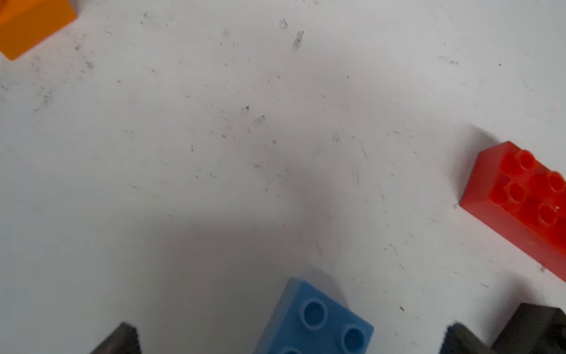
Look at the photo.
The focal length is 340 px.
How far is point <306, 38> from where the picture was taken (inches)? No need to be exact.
Roughly 7 in.
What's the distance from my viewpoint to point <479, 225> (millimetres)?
Roughly 165 mm.
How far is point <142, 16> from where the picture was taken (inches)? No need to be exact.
Roughly 6 in.
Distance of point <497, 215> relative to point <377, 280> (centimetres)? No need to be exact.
Roughly 6 cm.
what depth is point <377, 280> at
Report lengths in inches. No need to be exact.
Roughly 6 in.
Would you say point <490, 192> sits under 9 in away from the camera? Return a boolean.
True
